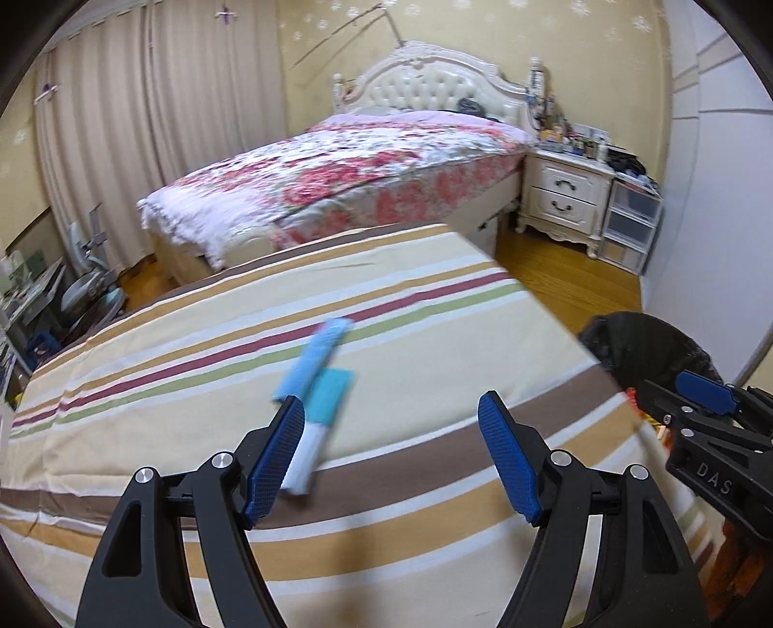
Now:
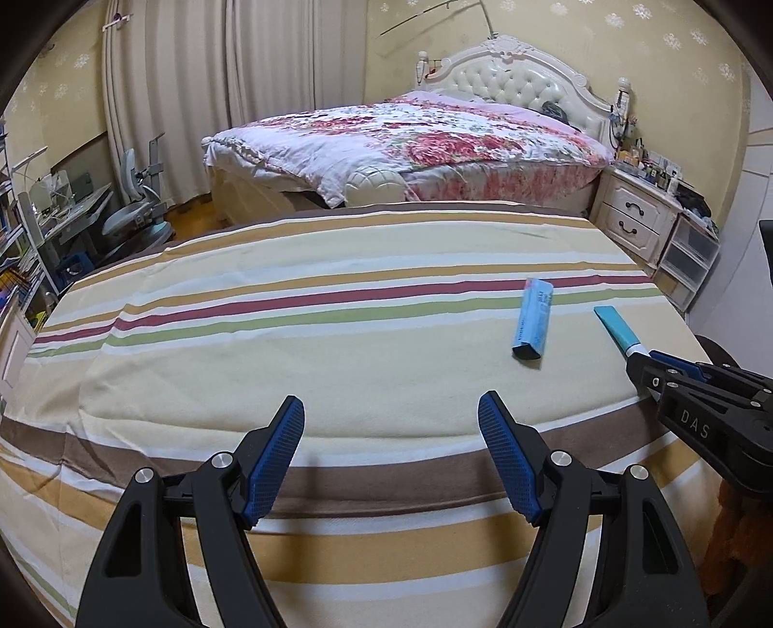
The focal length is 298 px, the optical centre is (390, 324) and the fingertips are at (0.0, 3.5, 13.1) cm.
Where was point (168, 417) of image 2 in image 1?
[87, 469]
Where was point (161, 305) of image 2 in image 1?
[83, 389]
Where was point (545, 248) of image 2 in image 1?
[371, 275]
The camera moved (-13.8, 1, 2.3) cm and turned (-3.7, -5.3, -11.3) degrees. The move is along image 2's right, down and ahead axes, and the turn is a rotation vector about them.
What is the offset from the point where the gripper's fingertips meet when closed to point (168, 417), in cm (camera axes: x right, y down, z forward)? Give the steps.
In image 1: (87, 469)
Lens distortion: too large to triangulate
Depth: about 13.3 cm
Right of the camera: about -13.2 cm
Down from the camera: about 5.5 cm
Offset = (right, down, depth) - fingertips = (-13.2, 5.5, 13.3) - (0.0, 3.5, 13.1) = (-13.2, 2.0, 0.2) cm
Would the fingertips close on that exact spot? no
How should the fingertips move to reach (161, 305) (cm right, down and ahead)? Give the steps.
In image 1: (83, 389)
Lens distortion: too large to triangulate
Depth: about 20.2 cm
Right of the camera: about -20.1 cm
Down from the camera: about -1.7 cm
Offset = (right, down, depth) - fingertips = (-20.1, -1.7, 20.2) - (0.0, 3.5, 13.1) = (-20.1, -5.2, 7.1) cm
Would the fingertips close on that exact spot? no
